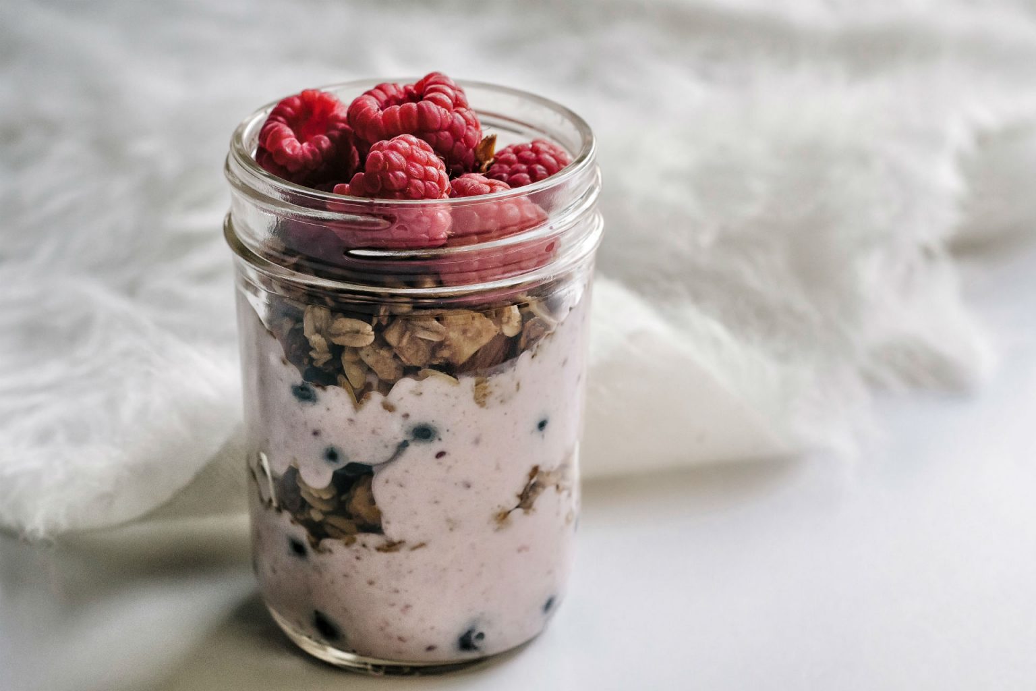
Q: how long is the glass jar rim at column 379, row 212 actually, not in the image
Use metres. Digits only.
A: 0.070
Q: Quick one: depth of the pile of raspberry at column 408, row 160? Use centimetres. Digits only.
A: 31.4
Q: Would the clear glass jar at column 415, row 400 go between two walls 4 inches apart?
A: yes
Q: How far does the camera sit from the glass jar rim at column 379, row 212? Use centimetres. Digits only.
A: 31.1
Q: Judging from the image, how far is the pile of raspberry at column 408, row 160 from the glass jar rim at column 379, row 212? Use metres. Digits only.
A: 0.012
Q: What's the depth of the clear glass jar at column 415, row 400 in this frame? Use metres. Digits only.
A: 0.323
